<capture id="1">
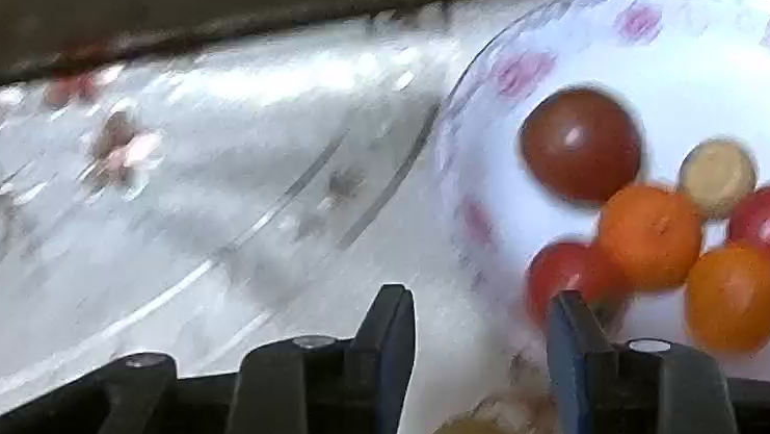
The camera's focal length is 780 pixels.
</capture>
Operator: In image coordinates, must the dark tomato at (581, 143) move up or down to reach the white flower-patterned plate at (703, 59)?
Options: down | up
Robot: up
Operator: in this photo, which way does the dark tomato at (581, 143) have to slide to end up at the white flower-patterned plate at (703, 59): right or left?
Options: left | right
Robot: right
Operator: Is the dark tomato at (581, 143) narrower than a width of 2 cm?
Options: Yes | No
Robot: No
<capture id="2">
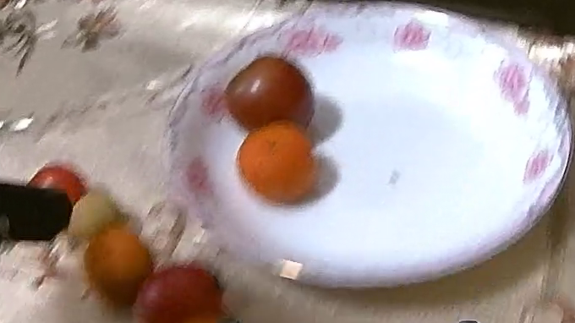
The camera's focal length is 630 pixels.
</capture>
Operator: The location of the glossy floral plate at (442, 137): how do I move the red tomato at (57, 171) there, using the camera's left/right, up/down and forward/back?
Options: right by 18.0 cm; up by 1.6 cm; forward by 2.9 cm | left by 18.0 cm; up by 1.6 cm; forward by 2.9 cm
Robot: right by 18.0 cm; up by 1.6 cm; forward by 2.9 cm
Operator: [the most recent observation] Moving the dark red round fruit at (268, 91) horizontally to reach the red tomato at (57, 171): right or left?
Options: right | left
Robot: left
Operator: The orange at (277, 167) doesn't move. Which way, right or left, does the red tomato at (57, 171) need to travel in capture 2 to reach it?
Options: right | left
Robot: right
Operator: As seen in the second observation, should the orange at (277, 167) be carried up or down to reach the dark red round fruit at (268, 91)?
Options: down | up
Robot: up
